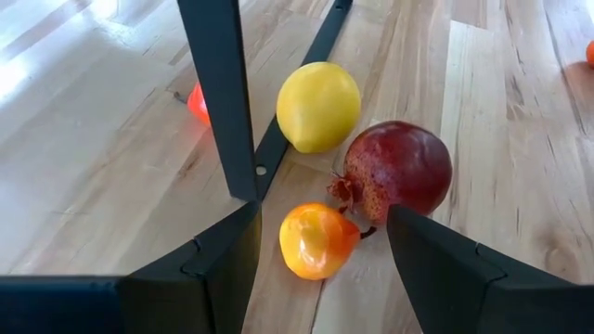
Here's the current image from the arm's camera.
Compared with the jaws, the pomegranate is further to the right in the image.
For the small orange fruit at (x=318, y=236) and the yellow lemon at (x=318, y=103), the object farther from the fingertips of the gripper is the yellow lemon.
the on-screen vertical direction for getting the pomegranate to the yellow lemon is up
